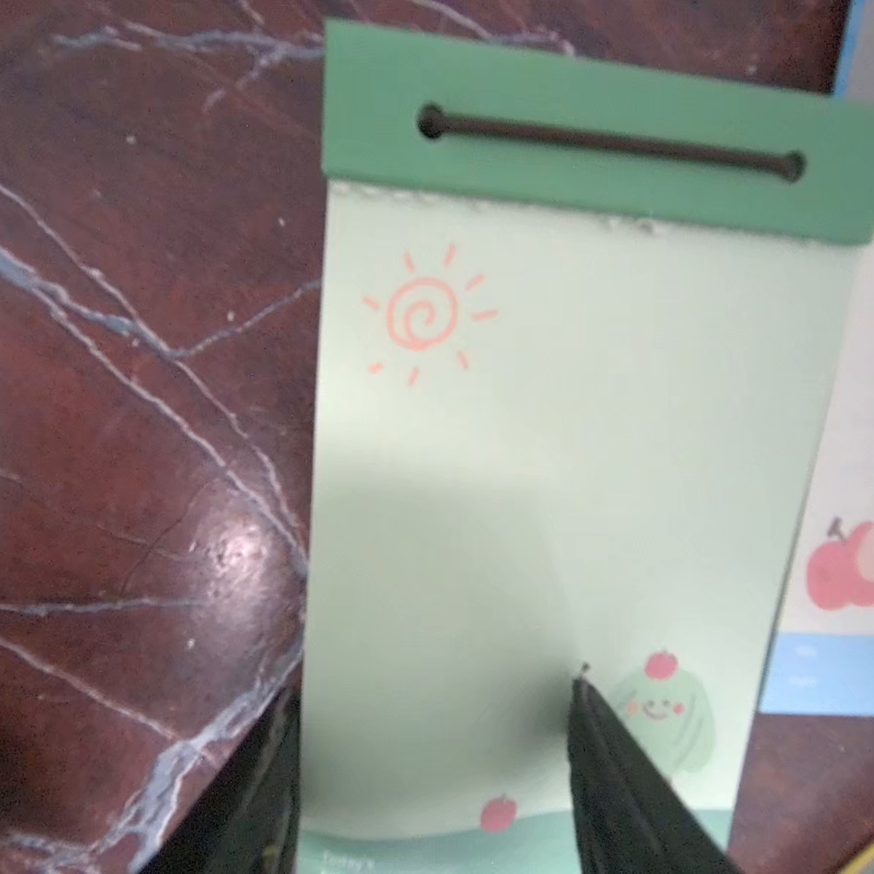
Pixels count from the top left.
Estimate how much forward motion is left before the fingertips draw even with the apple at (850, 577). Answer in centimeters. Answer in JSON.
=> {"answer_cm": 1.4}
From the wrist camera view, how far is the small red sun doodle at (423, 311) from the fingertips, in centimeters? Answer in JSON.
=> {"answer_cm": 7.0}
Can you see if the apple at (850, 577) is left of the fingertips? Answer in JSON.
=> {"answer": false}
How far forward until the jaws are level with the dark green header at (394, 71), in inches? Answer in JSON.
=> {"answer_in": 0.9}
